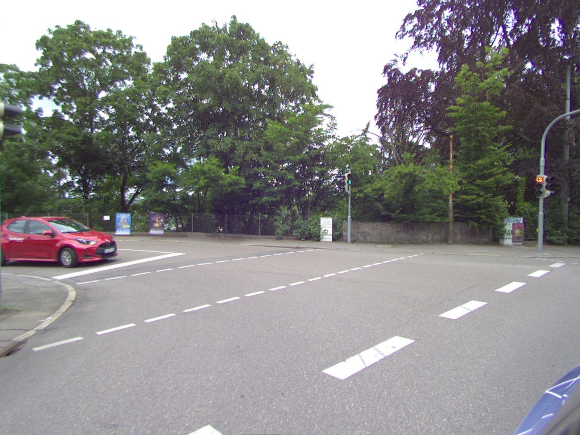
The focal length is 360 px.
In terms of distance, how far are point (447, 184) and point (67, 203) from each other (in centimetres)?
2017

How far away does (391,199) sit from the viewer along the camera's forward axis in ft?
61.3

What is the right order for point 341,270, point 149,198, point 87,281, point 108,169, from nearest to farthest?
point 87,281, point 341,270, point 149,198, point 108,169

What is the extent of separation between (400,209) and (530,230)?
23.1 ft

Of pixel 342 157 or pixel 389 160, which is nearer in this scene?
pixel 342 157

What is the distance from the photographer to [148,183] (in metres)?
21.4

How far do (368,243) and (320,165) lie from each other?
444cm

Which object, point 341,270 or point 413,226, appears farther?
point 413,226

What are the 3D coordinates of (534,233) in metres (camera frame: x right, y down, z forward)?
(12.98, 0.82, 19.99)

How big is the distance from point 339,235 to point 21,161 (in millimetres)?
21791

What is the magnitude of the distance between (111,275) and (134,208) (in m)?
18.7

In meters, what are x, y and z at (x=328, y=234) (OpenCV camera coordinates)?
(1.89, 0.79, 17.93)

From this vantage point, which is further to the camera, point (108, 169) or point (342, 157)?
point (108, 169)

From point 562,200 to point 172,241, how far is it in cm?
2084

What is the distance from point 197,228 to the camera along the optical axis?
2144 centimetres

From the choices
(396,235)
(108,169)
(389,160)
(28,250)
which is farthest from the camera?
(389,160)

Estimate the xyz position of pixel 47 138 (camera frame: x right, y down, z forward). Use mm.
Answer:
(-13974, -4386, 19878)

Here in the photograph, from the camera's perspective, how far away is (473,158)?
1952 centimetres

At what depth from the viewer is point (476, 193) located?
17.8m

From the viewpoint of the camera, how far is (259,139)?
1920 centimetres

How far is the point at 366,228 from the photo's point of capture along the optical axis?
18.2 metres

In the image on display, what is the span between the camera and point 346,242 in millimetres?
17520

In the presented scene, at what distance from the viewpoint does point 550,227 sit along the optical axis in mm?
19647
